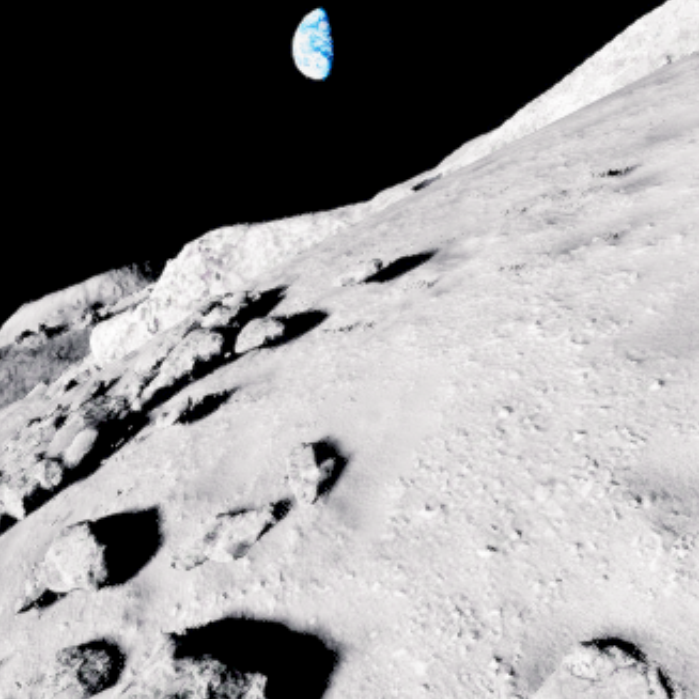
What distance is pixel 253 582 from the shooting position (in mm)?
4931

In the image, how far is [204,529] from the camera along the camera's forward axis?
5.61 meters

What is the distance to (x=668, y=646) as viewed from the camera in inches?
127

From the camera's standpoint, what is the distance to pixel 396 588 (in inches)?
167

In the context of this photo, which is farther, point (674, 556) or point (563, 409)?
point (563, 409)

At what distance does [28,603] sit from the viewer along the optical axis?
6.26 m

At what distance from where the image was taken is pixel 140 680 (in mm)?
4051

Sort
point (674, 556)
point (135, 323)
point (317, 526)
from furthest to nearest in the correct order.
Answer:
1. point (135, 323)
2. point (317, 526)
3. point (674, 556)

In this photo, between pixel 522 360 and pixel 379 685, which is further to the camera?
pixel 522 360

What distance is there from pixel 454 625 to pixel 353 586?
81cm

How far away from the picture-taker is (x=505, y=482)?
4495mm

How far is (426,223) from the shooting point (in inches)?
409

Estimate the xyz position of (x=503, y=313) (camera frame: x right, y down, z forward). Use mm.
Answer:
(1277, -293, 6182)

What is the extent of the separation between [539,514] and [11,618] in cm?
564

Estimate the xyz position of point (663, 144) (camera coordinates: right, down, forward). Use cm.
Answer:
(319, -211, 782)

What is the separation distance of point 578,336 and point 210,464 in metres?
3.66

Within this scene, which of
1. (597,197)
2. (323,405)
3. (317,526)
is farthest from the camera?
(597,197)

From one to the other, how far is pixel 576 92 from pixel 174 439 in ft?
34.6

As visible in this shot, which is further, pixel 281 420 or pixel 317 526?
pixel 281 420

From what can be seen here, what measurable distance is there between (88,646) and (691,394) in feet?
15.8

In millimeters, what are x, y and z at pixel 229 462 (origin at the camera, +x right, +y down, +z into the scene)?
(-1208, 1132, 6615)

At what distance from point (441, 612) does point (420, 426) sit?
173 centimetres

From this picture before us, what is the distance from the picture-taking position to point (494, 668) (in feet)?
11.5
